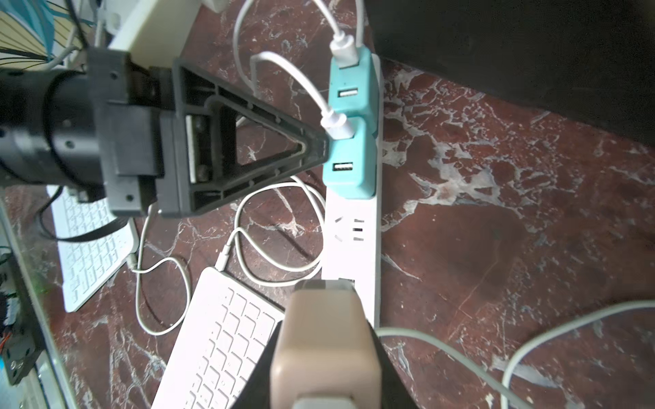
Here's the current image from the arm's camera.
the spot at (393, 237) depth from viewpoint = 18.6 cm
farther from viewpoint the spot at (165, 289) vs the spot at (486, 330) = The spot at (165, 289)
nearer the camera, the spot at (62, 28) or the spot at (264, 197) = The spot at (264, 197)
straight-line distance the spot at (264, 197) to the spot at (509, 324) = 21.5 cm
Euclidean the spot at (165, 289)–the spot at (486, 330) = 31.0 cm
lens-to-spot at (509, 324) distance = 15.2 cm
